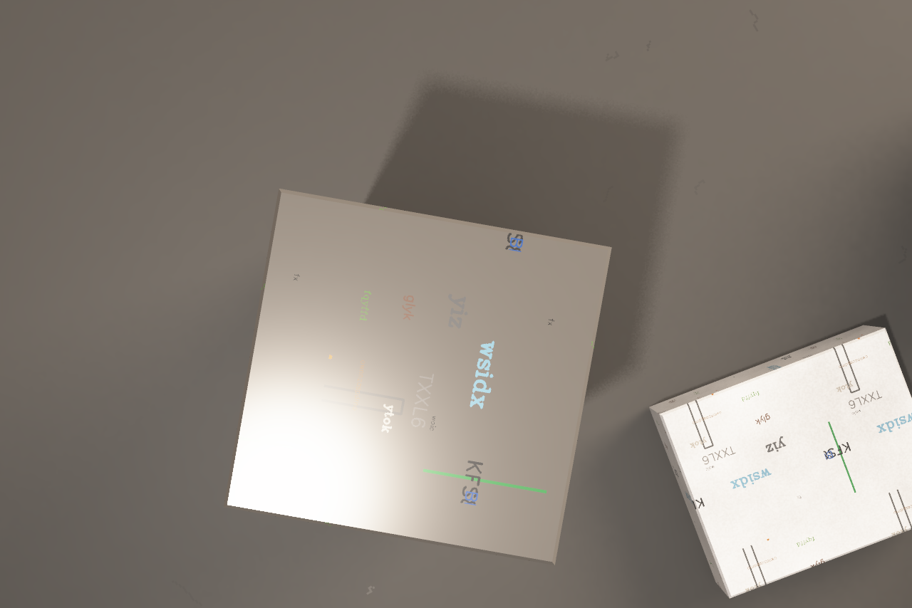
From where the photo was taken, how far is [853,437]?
47.5 cm

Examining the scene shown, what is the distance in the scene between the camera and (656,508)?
0.503 m

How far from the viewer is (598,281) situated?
290 millimetres

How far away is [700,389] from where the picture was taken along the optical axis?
0.497 meters

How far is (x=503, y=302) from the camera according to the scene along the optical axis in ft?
0.952

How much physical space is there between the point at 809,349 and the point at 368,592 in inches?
7.29

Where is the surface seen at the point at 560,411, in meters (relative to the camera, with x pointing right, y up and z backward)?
(0.022, -0.023, -0.291)

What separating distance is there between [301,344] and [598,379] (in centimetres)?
22.9

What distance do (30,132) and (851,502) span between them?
1.067 feet

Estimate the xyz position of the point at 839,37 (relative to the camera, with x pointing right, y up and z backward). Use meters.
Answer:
(0.141, 0.098, -0.499)

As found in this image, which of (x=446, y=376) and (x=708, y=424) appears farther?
(x=708, y=424)

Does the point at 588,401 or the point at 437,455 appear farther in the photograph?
the point at 588,401

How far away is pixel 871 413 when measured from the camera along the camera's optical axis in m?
0.475

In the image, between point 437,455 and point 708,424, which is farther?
point 708,424

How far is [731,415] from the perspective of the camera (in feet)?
1.557

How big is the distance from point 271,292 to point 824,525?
263 mm

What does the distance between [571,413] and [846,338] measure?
225 millimetres

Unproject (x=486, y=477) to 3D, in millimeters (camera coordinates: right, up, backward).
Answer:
(7, -37, -291)

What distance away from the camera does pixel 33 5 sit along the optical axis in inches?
19.63

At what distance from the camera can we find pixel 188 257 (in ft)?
1.642

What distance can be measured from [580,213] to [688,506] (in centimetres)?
11.5
